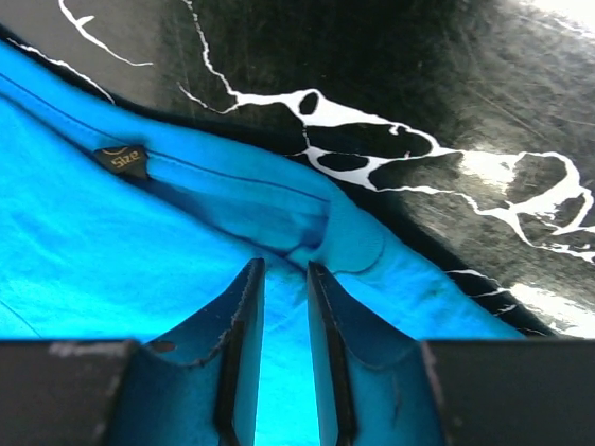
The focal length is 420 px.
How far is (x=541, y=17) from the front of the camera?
0.275ft

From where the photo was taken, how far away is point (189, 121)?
12.3 centimetres

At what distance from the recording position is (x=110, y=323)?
8.20 inches

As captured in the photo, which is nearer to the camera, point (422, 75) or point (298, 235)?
point (422, 75)

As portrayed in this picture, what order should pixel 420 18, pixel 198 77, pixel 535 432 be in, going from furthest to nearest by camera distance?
pixel 198 77 → pixel 420 18 → pixel 535 432

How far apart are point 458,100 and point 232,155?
0.07m

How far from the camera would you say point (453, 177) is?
11.4cm

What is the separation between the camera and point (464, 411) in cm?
3.4

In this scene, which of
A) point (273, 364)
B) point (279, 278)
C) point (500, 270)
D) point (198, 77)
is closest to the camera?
point (198, 77)

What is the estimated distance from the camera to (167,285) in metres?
0.18

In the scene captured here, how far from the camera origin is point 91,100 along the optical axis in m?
0.12

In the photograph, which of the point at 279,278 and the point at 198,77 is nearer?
the point at 198,77

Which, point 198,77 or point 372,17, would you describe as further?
point 198,77

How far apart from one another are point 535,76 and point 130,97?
107 mm

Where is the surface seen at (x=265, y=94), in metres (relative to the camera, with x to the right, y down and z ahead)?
(-0.009, -0.034, 0.111)

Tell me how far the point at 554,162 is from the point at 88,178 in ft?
0.47

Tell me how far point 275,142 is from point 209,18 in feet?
0.12

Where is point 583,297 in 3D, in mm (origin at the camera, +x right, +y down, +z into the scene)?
(91, 24, 133)

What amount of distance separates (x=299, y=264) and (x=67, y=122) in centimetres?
9.2

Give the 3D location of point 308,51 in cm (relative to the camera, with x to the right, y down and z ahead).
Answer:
(0.3, -4.2, 10.0)

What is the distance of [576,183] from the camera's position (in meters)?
0.11

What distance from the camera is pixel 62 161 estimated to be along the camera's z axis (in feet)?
0.46

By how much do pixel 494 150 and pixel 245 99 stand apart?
6.7 cm
